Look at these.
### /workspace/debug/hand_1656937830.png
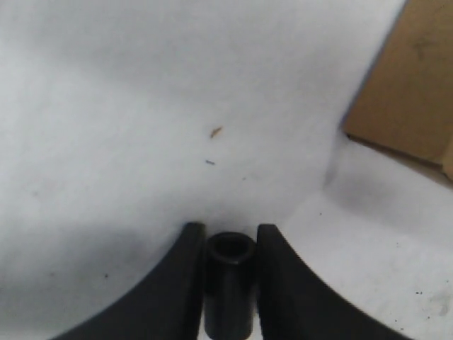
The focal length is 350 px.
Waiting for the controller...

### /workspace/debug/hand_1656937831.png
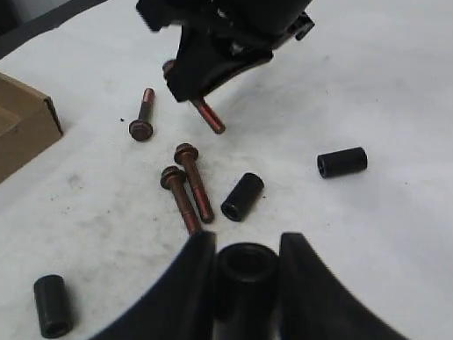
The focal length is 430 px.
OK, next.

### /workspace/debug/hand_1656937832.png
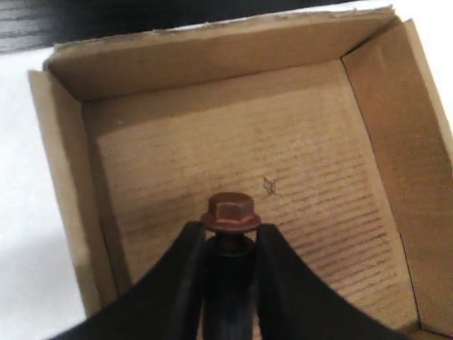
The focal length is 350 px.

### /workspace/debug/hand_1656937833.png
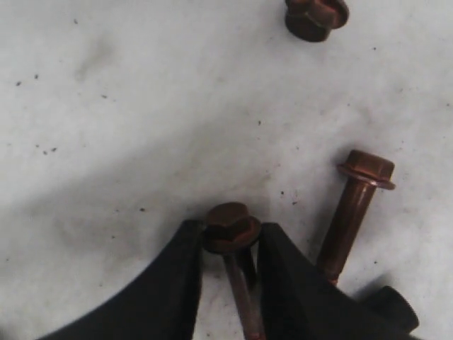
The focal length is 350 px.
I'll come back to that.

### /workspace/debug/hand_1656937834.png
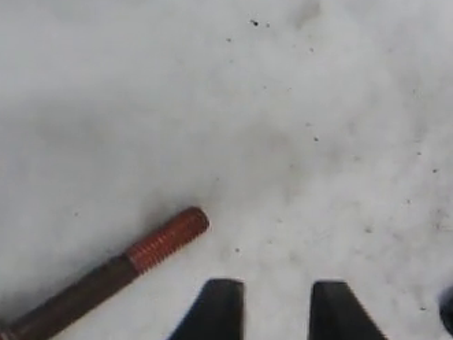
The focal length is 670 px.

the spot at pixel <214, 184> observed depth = 22 cm
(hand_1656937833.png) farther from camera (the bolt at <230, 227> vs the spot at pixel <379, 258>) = the spot at pixel <379, 258>
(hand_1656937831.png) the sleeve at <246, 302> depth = 11 cm
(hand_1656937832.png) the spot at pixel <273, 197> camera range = 17 cm
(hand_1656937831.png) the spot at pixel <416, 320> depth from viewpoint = 24 cm
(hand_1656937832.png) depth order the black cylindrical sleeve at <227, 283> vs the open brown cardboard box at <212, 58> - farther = the open brown cardboard box
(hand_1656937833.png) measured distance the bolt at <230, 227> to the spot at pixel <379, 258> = 6 cm
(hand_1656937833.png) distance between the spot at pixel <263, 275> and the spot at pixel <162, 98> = 6 cm
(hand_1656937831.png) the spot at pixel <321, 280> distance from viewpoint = 9 cm
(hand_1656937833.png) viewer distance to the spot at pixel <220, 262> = 12 cm
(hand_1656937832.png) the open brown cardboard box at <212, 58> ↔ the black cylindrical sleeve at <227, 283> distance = 9 cm
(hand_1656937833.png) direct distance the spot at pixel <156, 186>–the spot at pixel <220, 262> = 3 cm
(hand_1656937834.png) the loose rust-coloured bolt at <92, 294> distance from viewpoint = 19 cm
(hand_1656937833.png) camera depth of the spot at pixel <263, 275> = 11 cm
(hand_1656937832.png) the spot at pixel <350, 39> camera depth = 17 cm
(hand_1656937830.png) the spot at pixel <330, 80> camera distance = 12 cm
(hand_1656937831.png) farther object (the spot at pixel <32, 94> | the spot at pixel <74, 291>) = the spot at pixel <32, 94>
